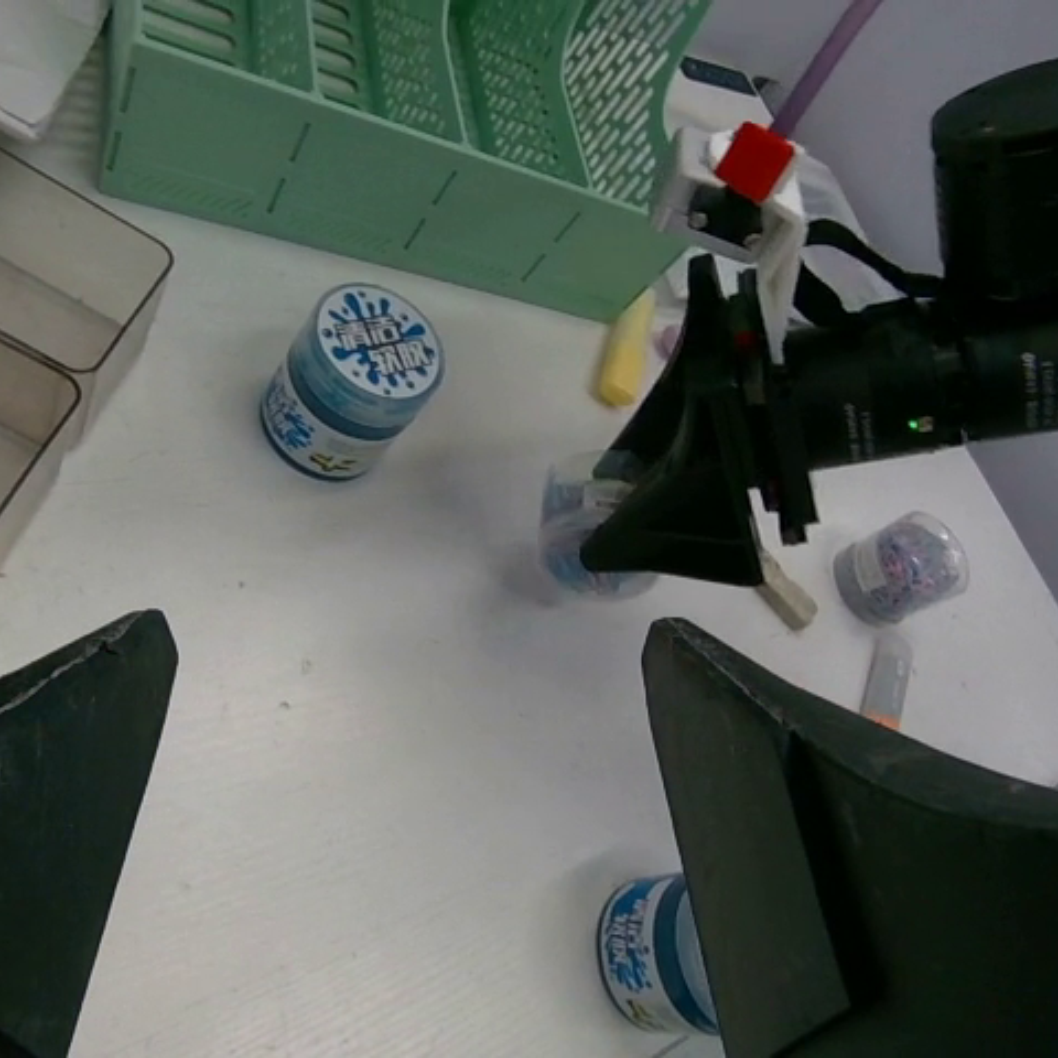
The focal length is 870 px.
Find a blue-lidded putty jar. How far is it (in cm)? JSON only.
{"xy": [366, 362], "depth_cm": 37.0}
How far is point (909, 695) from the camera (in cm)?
56.1
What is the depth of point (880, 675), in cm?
54.8
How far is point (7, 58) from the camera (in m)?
0.383
